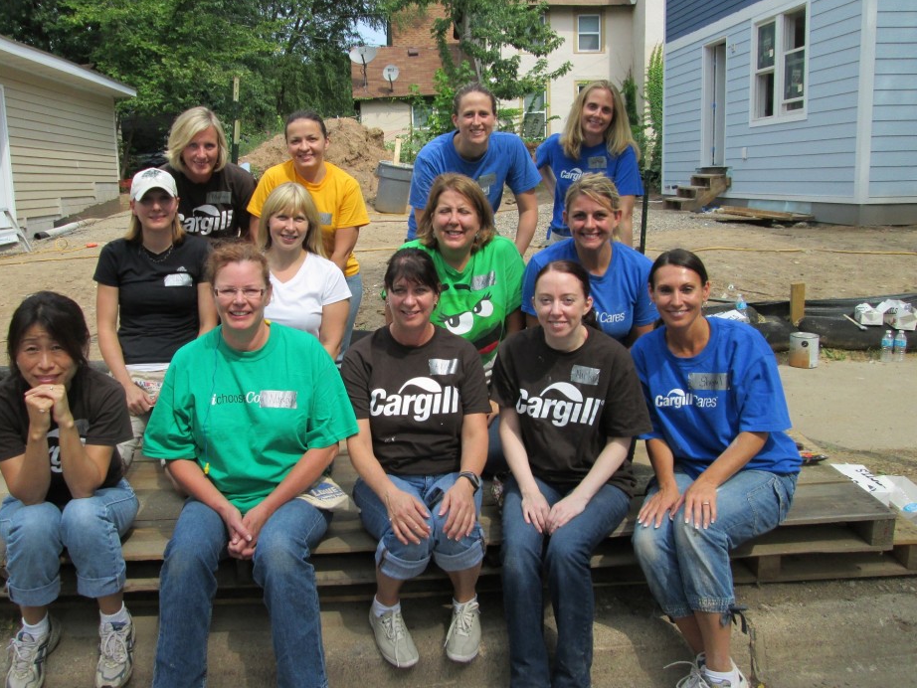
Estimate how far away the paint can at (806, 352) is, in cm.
528.9
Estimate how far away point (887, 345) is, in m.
5.363
